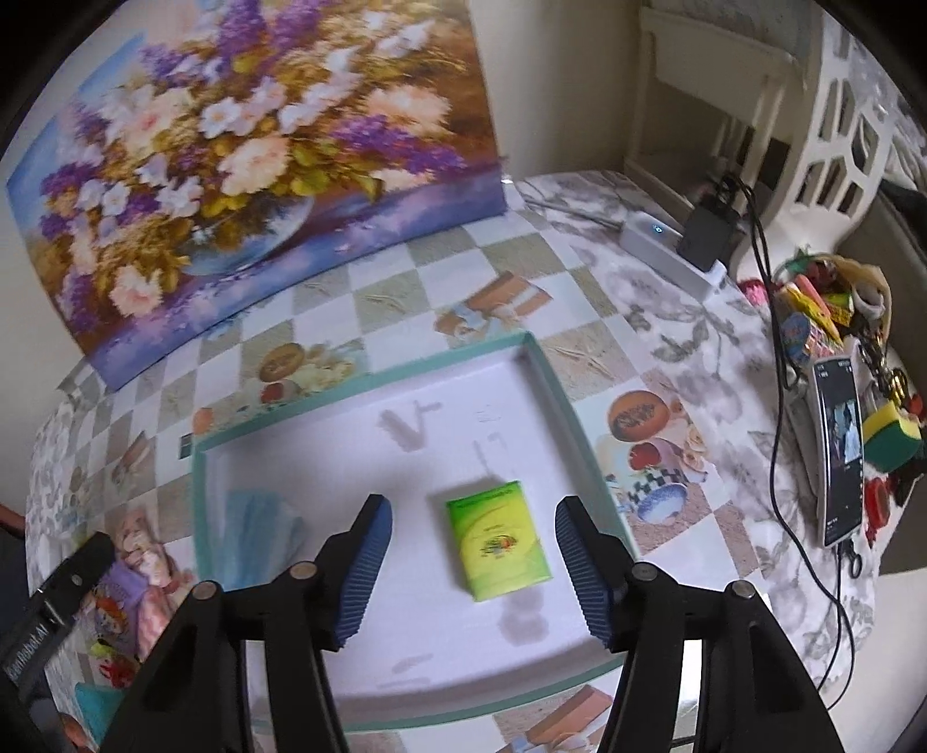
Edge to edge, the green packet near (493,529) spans 45 millimeters.
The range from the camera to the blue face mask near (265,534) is 203 millimeters.
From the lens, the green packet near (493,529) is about 195 millimeters away.
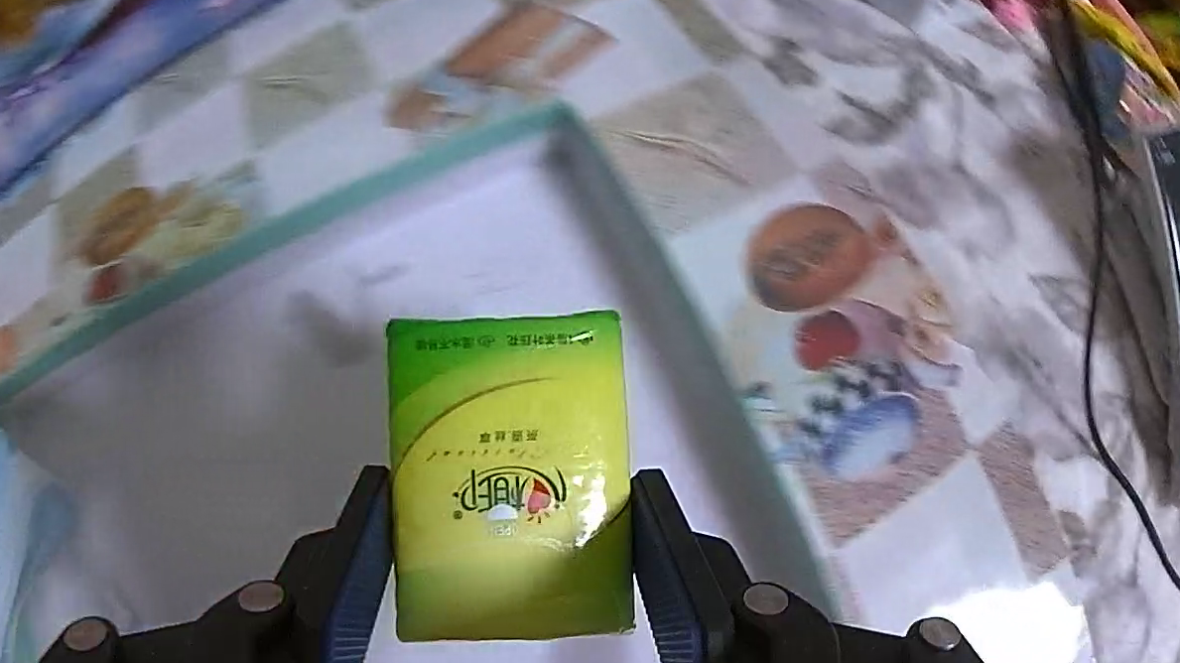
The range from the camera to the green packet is 109 millimeters.
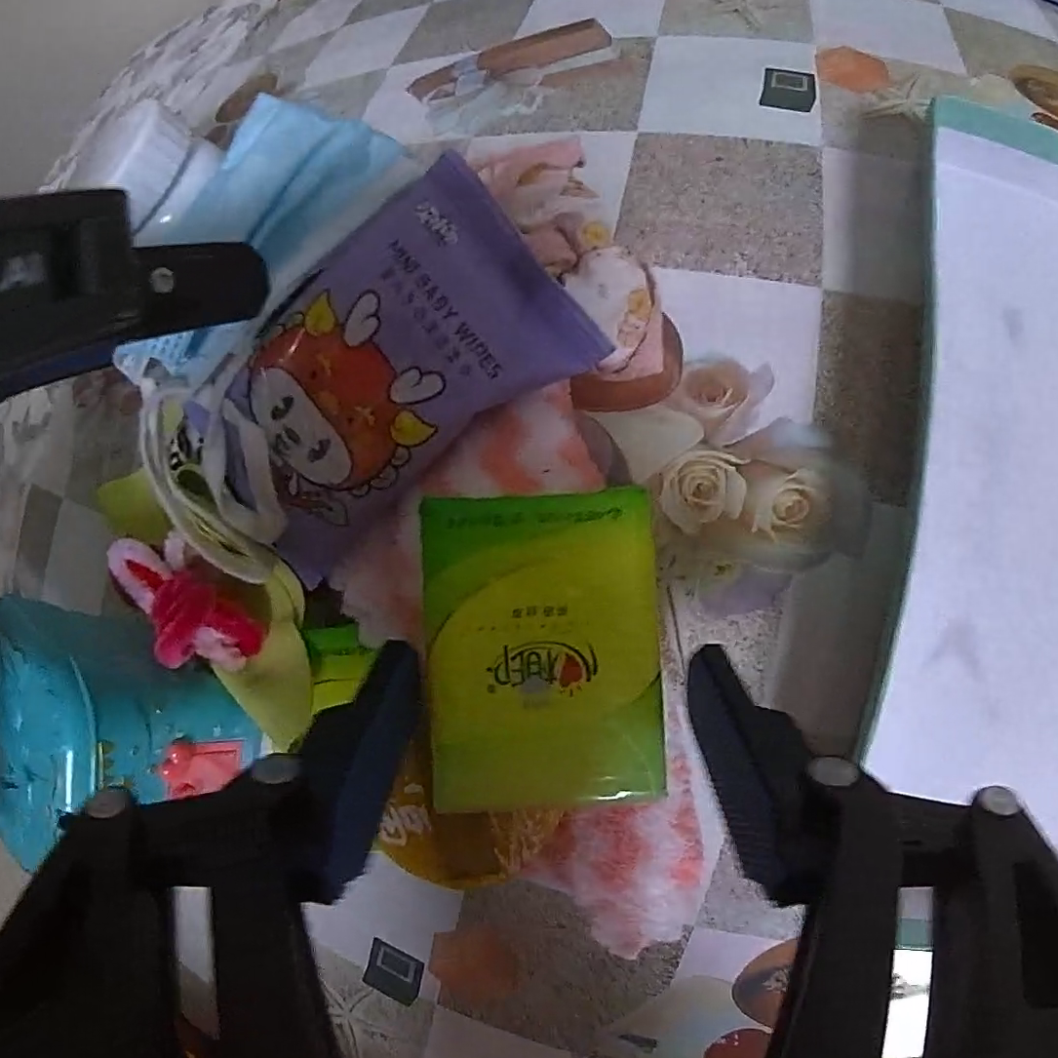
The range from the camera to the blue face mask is 130 millimeters.
